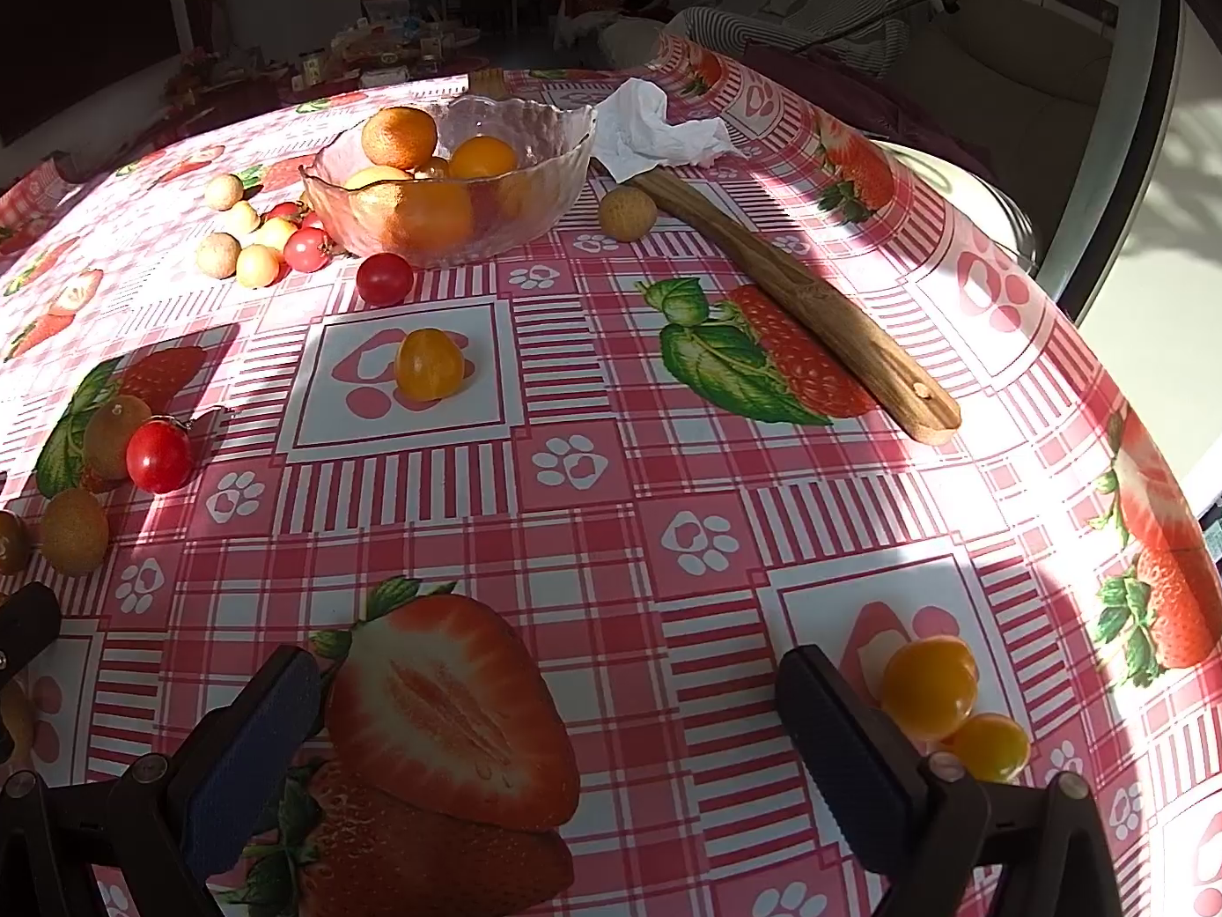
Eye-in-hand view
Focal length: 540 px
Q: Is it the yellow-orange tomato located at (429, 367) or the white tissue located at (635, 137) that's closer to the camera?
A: The yellow-orange tomato
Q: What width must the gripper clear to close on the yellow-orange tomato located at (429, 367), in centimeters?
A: Approximately 2.0 cm
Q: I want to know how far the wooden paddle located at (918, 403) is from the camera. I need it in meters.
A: Approximately 0.147 m
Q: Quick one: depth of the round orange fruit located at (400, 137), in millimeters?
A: Approximately 198 mm
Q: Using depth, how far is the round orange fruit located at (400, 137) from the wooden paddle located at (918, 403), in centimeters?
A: Approximately 23.5 cm
